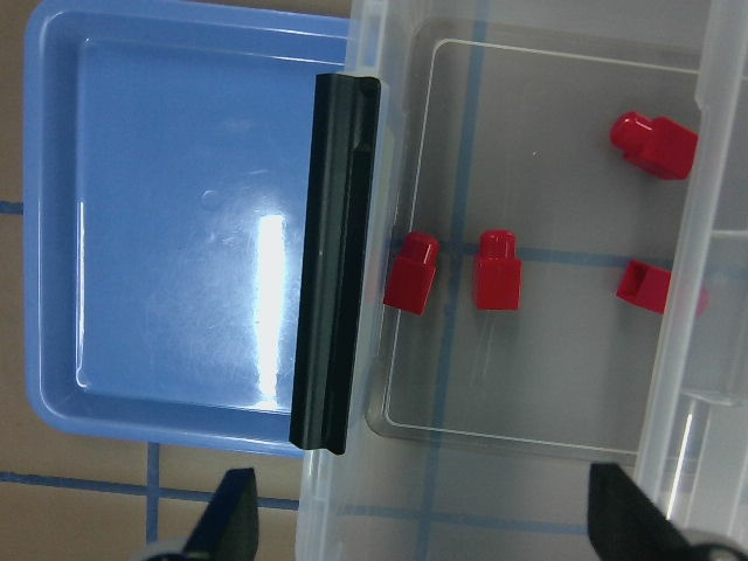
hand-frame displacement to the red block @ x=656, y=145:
right: 180 millimeters / up: 128 millimeters / forward: 233 millimeters
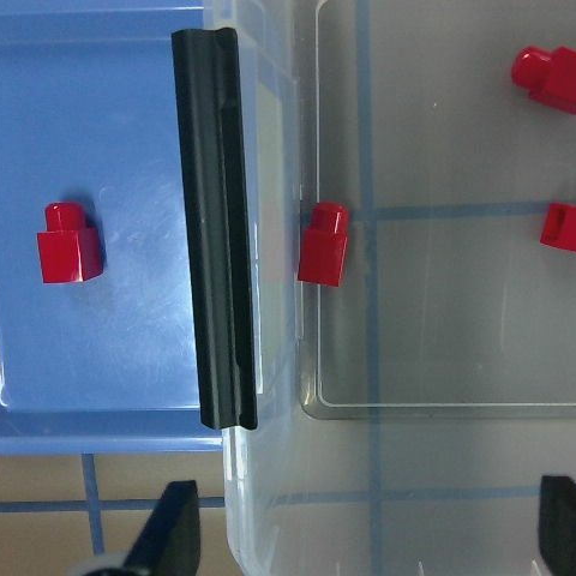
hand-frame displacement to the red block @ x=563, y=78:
right: 145 millimeters / up: 173 millimeters / forward: 230 millimeters
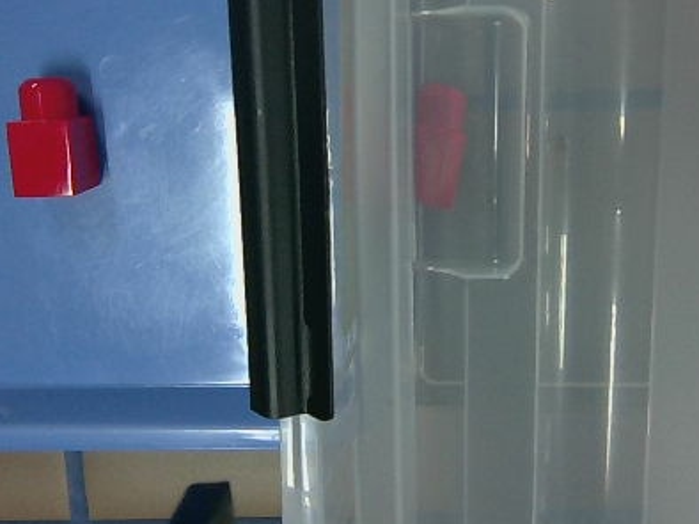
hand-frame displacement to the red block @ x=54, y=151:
left: 189 millimeters / up: 54 millimeters / forward: 242 millimeters
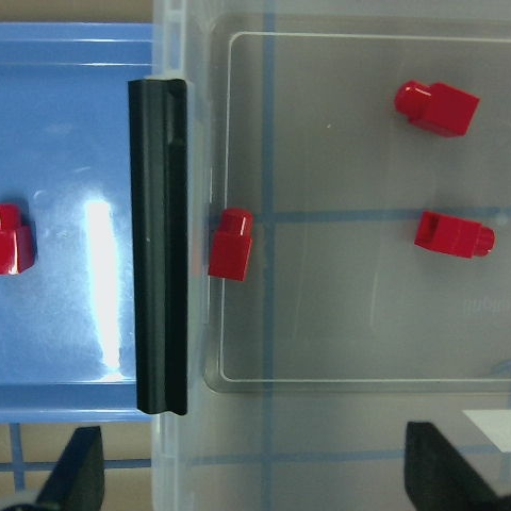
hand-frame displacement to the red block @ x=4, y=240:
left: 182 millimeters / up: 44 millimeters / forward: 243 millimeters
